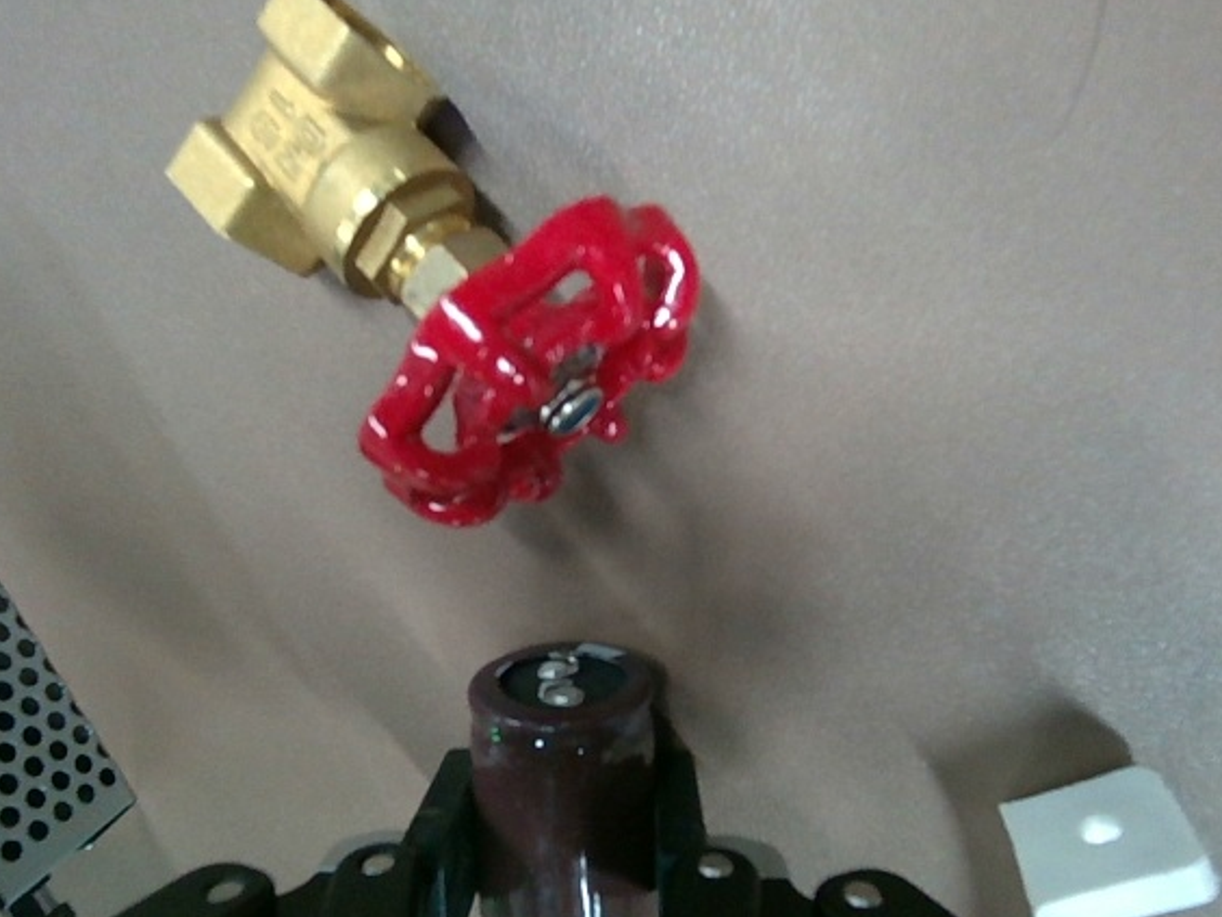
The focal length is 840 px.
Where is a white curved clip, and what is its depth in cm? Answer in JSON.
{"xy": [1112, 855], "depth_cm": 12.5}
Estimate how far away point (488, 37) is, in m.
0.127
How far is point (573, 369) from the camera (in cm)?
10.5
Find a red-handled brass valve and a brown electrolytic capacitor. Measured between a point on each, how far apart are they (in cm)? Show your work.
Red-handled brass valve: pixel (317, 172), depth ≈ 11.2 cm
Brown electrolytic capacitor: pixel (562, 709), depth ≈ 13.1 cm
Difference across the image ≈ 8.3 cm
Depth difference = 13.1 - 11.2 = 1.9 cm
Distance = √(difference across the image² + depth difference²) = √(8.3² + 1.9²) = 8.5 cm
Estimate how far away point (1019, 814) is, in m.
0.143
